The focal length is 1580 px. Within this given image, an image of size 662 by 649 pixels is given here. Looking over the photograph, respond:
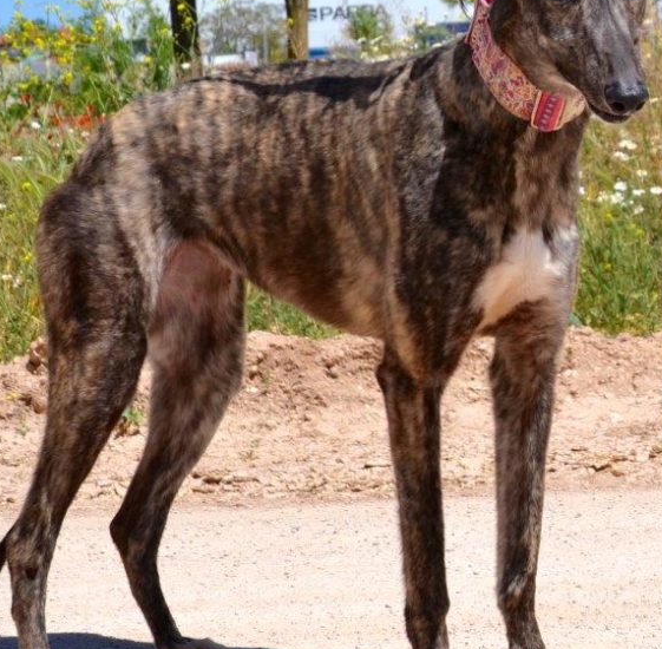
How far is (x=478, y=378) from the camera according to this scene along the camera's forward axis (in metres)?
7.63

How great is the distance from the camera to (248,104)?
457cm

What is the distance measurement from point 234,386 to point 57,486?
2.22 ft

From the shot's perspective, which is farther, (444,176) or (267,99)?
(267,99)

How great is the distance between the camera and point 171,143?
14.9ft

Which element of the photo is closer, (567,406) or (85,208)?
(85,208)

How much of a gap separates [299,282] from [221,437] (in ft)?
9.10

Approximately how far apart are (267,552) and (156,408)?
101 cm

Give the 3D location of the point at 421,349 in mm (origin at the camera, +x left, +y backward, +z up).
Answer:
(-221, -3847, -61)

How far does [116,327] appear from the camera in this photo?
4.44 metres

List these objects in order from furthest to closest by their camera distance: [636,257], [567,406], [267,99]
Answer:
[636,257]
[567,406]
[267,99]

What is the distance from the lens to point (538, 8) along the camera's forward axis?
3671mm

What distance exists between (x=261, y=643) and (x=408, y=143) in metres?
1.71

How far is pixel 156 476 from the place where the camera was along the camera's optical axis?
16.0 feet

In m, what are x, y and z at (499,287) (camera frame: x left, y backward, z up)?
(-0.41, -3.85, 0.09)

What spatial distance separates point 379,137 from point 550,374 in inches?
30.0

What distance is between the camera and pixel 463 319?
3822 mm

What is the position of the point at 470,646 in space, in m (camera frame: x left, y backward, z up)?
(-0.41, -4.64, -0.93)

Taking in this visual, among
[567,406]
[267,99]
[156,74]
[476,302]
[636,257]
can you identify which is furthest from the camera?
[156,74]

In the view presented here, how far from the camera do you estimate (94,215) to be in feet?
14.7

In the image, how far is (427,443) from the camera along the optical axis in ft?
12.8

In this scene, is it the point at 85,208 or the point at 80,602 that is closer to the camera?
the point at 85,208

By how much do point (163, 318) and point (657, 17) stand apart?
7246 millimetres
